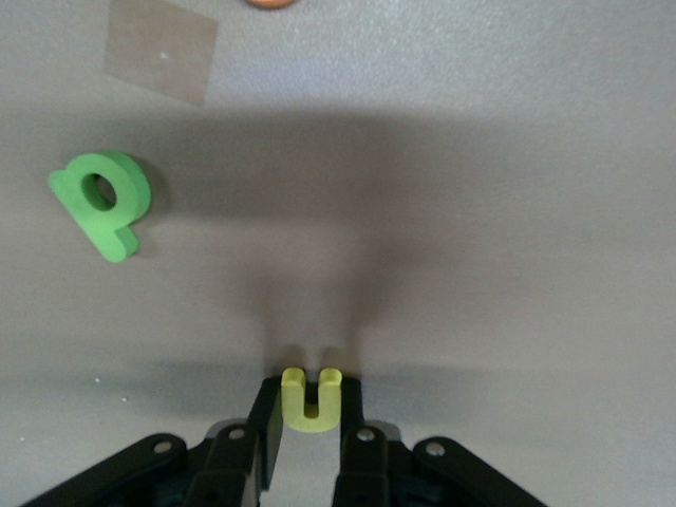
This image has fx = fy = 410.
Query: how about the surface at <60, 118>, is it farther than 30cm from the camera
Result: no
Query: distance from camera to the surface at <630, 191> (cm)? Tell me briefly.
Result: Depth: 12.5cm.
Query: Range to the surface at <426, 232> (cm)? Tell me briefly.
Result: The depth is 13.2cm.
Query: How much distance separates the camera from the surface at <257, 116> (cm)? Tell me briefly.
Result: Maybe 12.1cm.
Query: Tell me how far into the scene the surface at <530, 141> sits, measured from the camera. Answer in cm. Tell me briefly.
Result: 12.1cm or so.
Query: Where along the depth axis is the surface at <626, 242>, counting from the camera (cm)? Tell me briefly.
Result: Estimated at 13.1cm.
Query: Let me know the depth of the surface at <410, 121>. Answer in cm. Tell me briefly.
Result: Looks like 12.0cm.
